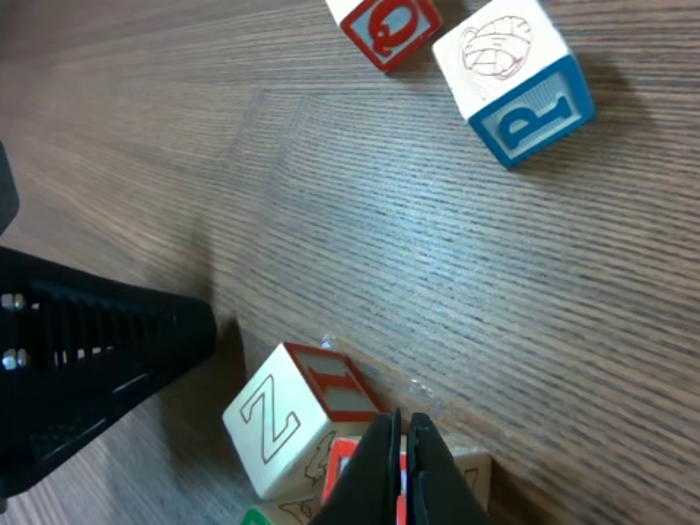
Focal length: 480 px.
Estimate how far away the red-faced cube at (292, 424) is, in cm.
13.3
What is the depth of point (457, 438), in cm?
12.8
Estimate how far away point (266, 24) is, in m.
0.240
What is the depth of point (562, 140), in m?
0.135
